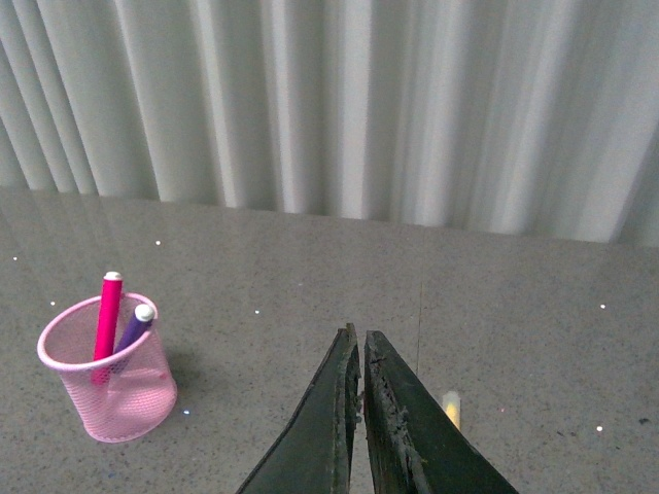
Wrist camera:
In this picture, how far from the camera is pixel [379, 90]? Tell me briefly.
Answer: 61.0 cm from the camera.
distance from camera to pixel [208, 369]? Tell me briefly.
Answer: Its depth is about 40.9 cm.
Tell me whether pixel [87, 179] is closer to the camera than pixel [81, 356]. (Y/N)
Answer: N.
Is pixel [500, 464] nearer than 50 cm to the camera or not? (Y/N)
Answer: Y.
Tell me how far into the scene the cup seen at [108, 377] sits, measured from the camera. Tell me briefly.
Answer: The cup seen at [108, 377] sits about 30.5 cm away.
